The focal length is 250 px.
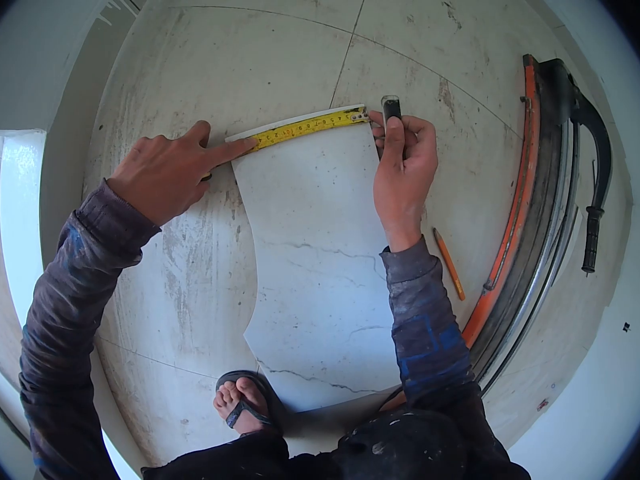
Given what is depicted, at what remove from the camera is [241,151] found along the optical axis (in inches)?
9.80

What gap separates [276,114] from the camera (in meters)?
0.28

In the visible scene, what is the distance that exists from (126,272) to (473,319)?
2.075 feet

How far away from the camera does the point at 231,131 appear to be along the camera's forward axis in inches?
10.61

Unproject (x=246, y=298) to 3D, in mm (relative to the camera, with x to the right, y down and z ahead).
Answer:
(-104, 83, 332)

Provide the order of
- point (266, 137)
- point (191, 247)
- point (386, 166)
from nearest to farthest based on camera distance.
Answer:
point (386, 166) → point (266, 137) → point (191, 247)

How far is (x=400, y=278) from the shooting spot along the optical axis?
0.27 metres

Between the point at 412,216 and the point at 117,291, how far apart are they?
439mm

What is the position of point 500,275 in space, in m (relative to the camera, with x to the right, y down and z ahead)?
(0.349, 0.066, 0.378)

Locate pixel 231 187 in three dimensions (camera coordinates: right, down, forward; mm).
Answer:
(-110, -66, 290)

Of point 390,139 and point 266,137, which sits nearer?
point 390,139

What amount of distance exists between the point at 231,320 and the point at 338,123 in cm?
31.1

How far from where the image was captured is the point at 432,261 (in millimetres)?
257

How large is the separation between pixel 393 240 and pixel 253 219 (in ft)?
0.55

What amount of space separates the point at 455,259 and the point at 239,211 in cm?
35.0

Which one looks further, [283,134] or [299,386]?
[299,386]

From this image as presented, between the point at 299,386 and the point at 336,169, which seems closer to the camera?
the point at 336,169

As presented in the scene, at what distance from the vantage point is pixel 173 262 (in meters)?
0.30

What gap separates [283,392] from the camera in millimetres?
386

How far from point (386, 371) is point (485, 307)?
0.762 ft

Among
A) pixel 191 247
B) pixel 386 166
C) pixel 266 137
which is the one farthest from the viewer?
pixel 191 247

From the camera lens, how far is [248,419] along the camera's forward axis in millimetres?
340

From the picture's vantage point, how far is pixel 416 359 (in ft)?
0.87
